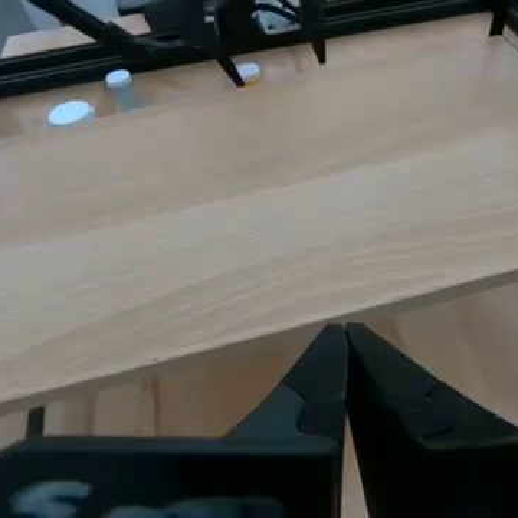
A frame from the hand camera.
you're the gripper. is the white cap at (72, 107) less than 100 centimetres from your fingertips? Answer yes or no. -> yes
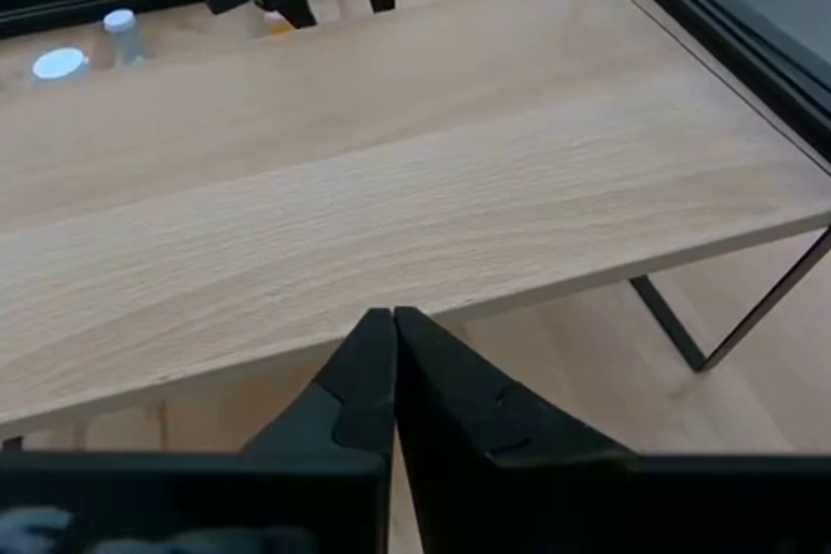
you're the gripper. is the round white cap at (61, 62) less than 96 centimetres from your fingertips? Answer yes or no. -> yes
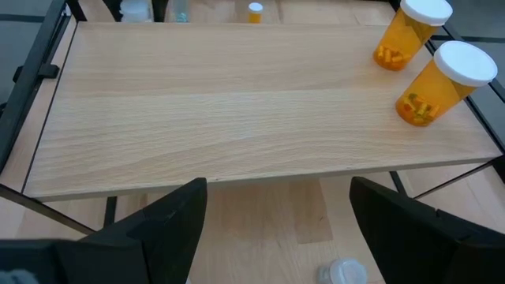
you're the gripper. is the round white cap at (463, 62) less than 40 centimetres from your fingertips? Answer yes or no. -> yes
